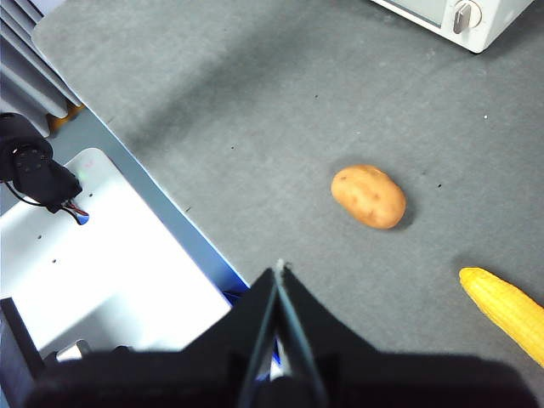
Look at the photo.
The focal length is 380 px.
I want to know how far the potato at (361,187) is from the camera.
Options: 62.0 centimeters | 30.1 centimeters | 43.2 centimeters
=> 43.2 centimeters
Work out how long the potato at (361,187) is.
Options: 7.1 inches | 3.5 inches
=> 3.5 inches
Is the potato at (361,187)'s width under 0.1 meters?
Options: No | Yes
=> Yes
